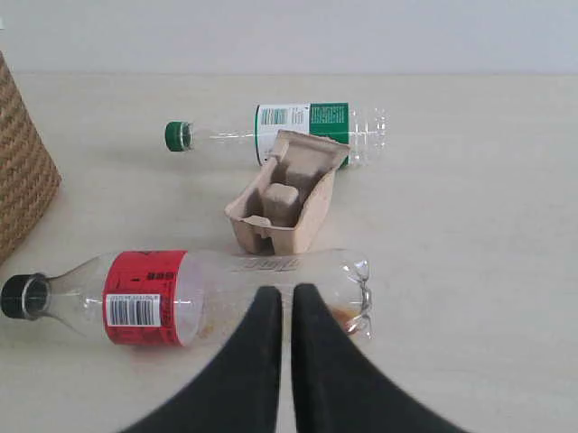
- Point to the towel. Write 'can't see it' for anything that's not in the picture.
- can't see it
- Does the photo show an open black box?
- No
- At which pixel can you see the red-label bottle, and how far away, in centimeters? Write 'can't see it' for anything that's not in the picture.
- 145,298, 27 cm
